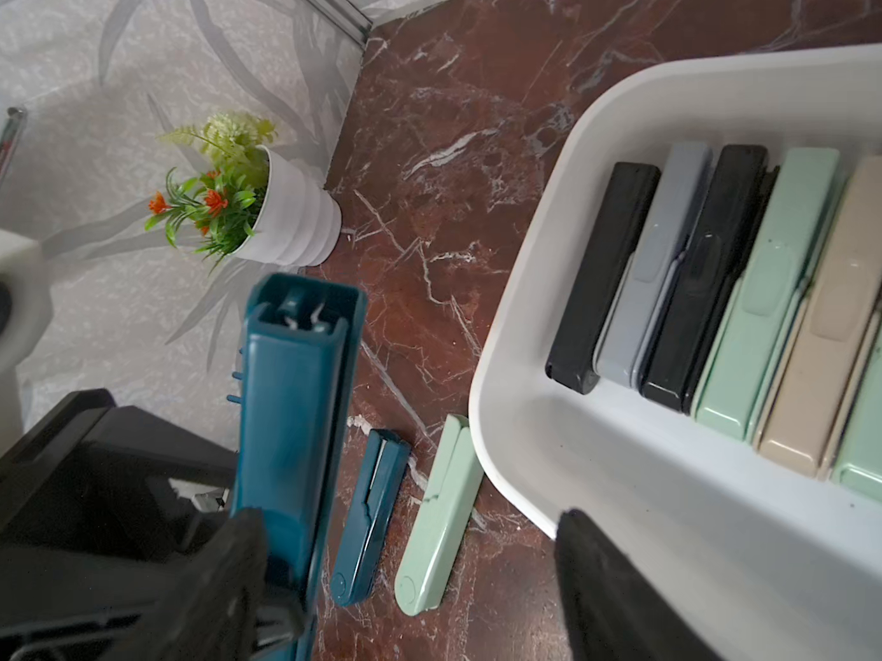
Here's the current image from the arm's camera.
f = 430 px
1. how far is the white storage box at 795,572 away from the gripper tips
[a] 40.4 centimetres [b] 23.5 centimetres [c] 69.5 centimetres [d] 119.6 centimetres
b
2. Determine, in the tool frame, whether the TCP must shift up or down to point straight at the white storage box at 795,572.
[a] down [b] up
a
